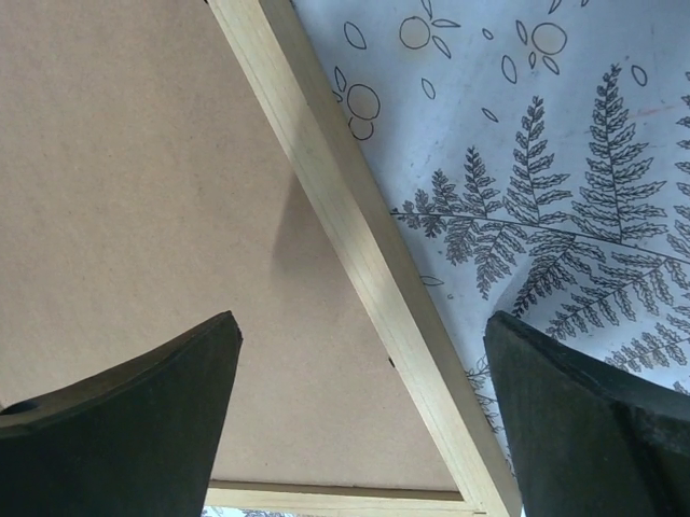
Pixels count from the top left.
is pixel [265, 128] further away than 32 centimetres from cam No.
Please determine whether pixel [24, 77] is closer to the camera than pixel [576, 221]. No.
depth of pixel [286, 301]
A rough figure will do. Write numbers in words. Eighteen centimetres.
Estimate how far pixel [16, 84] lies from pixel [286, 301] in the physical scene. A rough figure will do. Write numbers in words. Fourteen centimetres.
